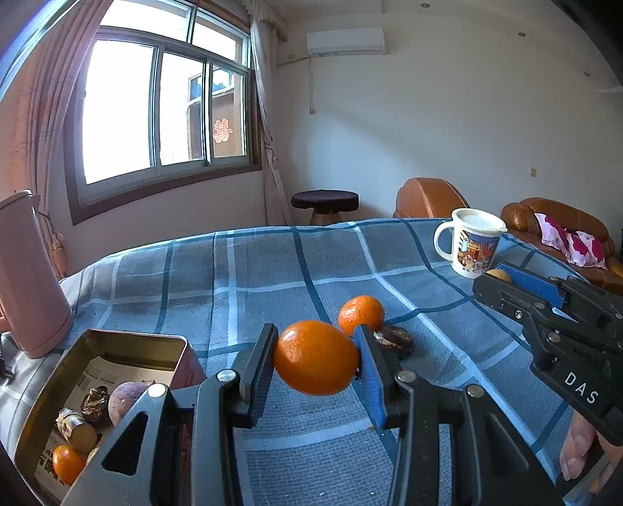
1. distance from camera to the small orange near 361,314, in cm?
22.4 cm
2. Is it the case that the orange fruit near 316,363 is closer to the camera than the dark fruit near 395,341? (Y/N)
Y
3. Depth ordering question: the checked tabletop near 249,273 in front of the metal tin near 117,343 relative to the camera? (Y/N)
N
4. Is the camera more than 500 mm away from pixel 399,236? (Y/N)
N
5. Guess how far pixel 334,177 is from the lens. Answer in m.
2.406 m
